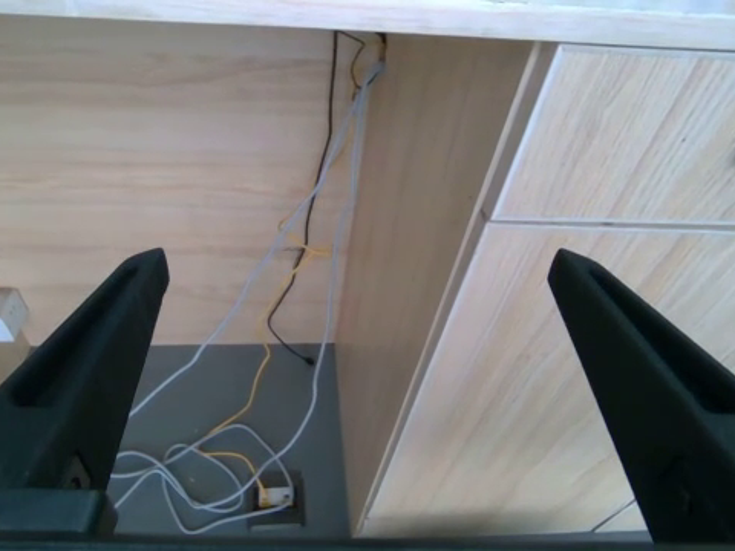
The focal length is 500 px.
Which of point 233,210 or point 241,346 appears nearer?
point 233,210

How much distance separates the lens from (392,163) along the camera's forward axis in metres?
0.667

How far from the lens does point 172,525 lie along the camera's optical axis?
0.984 m

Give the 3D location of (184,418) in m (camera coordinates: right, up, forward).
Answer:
(-0.405, -0.321, 1.117)

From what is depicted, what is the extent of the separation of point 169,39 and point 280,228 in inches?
15.30

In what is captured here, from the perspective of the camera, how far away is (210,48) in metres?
0.769

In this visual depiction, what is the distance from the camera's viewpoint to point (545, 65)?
0.299 m

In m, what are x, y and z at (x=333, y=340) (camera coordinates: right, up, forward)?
(-0.085, -0.166, 1.281)

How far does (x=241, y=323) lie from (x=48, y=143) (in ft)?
1.817

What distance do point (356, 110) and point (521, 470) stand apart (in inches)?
22.74

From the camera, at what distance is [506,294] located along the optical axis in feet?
1.437

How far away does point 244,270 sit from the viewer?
3.559 feet

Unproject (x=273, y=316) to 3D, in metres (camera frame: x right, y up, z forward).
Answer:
(-0.219, -0.099, 1.197)

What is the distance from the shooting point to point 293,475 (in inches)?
42.19

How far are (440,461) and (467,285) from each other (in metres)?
0.349

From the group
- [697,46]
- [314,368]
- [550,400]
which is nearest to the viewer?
[697,46]

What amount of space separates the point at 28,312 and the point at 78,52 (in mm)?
645

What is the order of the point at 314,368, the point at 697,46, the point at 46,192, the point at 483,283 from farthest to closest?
the point at 314,368 > the point at 46,192 > the point at 483,283 > the point at 697,46

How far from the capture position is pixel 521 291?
0.436 meters

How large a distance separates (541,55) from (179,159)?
732 millimetres

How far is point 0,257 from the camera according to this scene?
100.2 cm

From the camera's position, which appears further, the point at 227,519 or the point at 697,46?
the point at 227,519

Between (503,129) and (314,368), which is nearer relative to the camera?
(503,129)
